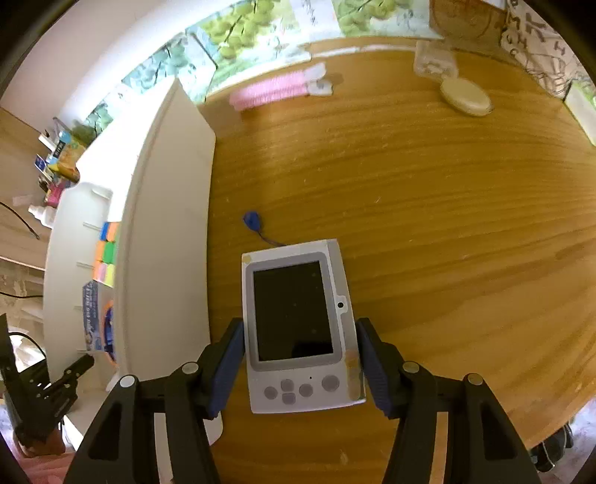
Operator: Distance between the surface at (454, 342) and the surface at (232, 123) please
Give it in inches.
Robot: 11.1 in.
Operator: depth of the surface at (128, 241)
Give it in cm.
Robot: 9.6 cm.
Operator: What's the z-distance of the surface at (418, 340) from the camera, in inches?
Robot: 4.9 in.
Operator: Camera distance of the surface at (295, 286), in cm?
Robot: 11.9 cm.
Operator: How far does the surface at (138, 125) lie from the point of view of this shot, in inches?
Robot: 6.7 in.
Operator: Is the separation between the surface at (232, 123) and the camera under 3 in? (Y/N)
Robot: N.
